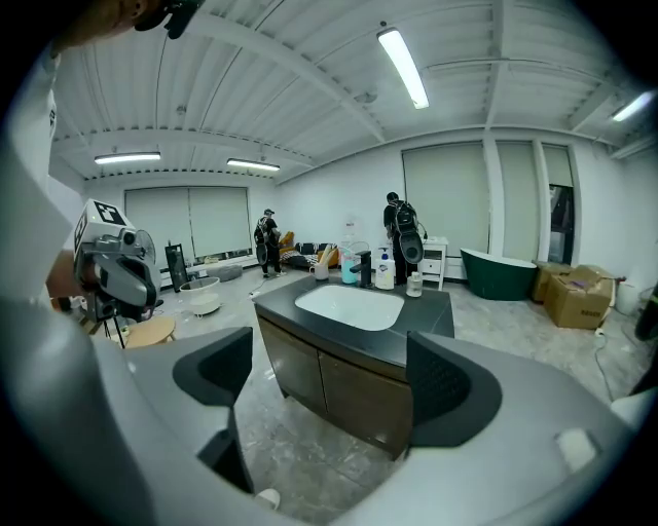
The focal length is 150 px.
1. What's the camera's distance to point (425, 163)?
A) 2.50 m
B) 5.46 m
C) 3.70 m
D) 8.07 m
A
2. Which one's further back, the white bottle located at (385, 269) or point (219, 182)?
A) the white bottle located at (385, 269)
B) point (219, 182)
B
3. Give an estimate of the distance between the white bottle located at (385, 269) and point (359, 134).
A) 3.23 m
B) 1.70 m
A
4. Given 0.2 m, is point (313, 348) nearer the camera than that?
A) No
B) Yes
A
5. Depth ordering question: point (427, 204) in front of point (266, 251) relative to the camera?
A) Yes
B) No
A
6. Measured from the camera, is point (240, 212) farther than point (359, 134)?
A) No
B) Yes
B
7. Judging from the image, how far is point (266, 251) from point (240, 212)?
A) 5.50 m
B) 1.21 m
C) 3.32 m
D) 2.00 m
D
